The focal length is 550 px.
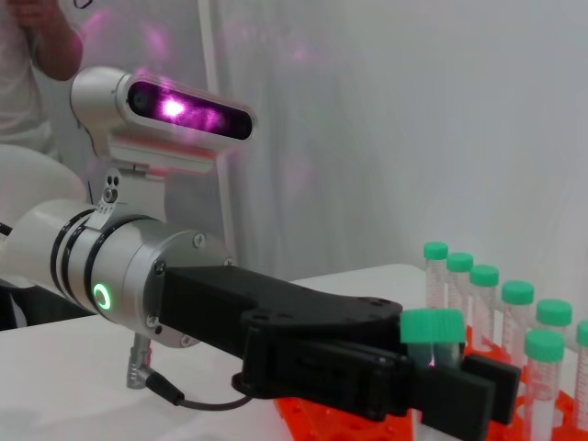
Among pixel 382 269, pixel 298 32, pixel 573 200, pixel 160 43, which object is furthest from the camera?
pixel 160 43

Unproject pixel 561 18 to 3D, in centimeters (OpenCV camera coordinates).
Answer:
(24.0, -18.6, 51.4)

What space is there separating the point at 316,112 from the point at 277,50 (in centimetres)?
20.6

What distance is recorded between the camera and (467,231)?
67.7 cm

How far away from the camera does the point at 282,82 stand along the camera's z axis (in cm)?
112.4

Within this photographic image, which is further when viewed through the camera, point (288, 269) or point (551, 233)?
point (288, 269)

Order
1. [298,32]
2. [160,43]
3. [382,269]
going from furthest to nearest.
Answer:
[160,43]
[298,32]
[382,269]

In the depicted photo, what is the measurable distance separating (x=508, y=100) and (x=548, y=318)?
30.5 cm

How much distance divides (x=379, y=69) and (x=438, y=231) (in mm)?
252

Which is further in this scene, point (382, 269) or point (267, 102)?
point (267, 102)

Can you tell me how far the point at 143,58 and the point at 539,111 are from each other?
3.833 feet

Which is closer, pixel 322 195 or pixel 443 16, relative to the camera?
pixel 443 16

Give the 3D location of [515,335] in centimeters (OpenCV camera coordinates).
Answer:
(15.1, 8.0, 39.4)

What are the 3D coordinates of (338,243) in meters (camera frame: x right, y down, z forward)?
(0.069, 0.038, 0.999)

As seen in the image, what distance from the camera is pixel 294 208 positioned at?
1.165 metres

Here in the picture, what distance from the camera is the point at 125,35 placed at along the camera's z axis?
4.711 ft

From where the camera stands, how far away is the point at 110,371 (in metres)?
0.546

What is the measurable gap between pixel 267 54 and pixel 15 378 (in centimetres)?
83.5

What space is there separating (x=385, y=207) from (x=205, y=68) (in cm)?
88.8

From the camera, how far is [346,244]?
97.0 centimetres

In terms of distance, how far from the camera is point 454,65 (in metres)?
0.655

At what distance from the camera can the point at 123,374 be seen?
1.776ft

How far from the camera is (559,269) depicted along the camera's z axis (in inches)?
22.02
